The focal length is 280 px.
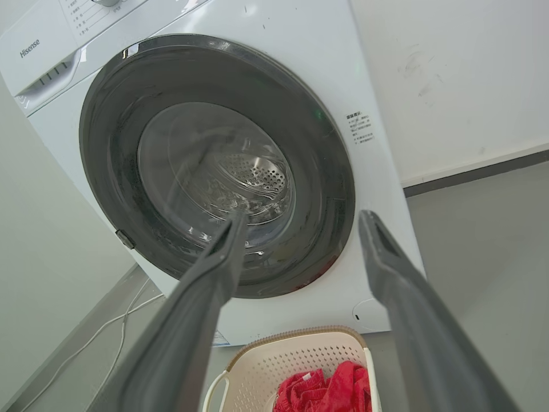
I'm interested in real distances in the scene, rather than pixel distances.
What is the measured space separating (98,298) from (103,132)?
3.574 feet

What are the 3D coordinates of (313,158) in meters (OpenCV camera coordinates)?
(0.057, -0.070, 0.409)

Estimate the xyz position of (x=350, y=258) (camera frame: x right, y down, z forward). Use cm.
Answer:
(14.5, 9.9, 52.9)

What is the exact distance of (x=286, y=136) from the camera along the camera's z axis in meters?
0.410

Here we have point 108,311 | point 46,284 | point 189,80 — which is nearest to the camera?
point 189,80

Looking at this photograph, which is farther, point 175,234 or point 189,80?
point 175,234

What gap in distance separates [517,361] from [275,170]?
58.2 centimetres

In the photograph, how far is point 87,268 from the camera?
4.221 ft

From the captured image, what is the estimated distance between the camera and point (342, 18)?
33.8cm

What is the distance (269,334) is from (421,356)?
2.363 ft

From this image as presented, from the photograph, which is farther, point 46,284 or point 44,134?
point 46,284

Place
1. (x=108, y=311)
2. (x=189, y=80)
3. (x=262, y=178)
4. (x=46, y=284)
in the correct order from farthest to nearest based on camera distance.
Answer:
(x=108, y=311)
(x=46, y=284)
(x=262, y=178)
(x=189, y=80)

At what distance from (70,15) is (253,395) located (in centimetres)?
75.9

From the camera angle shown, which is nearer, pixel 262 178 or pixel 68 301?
pixel 262 178

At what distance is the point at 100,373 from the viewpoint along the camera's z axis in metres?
0.995

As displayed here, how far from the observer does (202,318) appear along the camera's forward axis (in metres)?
0.075

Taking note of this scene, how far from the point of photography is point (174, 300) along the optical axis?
7.6 centimetres

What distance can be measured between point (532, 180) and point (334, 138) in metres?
0.884

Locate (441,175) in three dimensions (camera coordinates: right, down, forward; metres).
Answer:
(0.609, -0.111, 0.982)

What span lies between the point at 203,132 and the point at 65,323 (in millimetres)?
1136

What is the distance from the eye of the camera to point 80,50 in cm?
45.0

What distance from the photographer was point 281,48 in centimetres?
37.4

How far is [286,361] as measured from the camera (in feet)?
2.013
